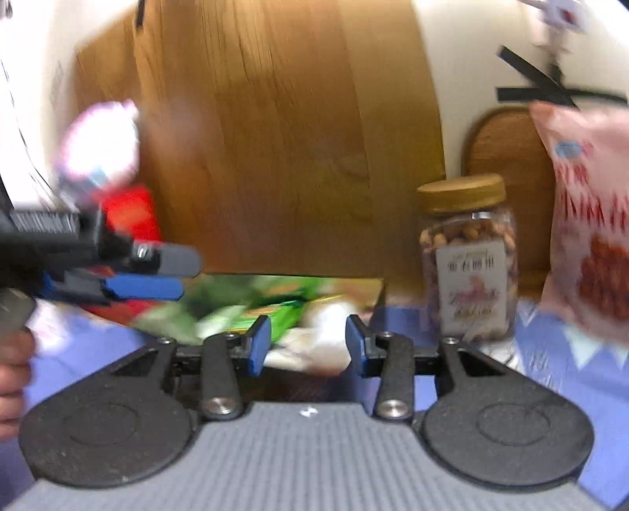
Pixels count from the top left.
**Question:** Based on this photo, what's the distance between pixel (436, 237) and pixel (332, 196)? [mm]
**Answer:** 147 millimetres.

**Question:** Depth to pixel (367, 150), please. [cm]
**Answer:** 31.0 centimetres.

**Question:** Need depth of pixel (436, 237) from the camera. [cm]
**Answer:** 23.9 centimetres.

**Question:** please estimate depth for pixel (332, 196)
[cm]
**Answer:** 34.7 centimetres.

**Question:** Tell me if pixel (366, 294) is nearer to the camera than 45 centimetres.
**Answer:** Yes.

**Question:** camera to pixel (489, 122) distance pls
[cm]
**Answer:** 25.1 centimetres.

